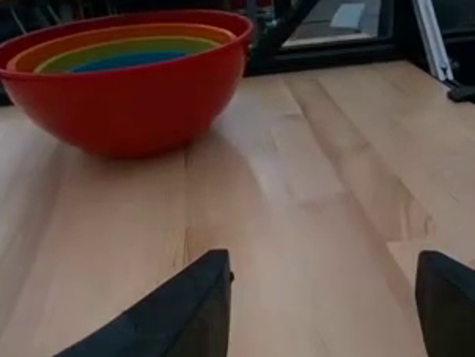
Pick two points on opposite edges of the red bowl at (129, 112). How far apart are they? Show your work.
Real size ≈ 21.0 cm
Edge pixels: (10, 97), (242, 75)
Size in the image = √((242 − 10)² + (97 − 75)²) = 233 px
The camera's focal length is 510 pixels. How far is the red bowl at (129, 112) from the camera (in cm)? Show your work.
Depth = focal length × real size ÷ size in the image = 510 × 21.0 ÷ 233 = 46.0 cm
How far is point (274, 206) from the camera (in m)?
0.42
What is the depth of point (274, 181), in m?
0.46
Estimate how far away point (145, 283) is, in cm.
34.7
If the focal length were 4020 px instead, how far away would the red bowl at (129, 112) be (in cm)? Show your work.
Depth = focal length × real size ÷ size in the image = 4020 × 21.0 ÷ 233 = 362.3 cm
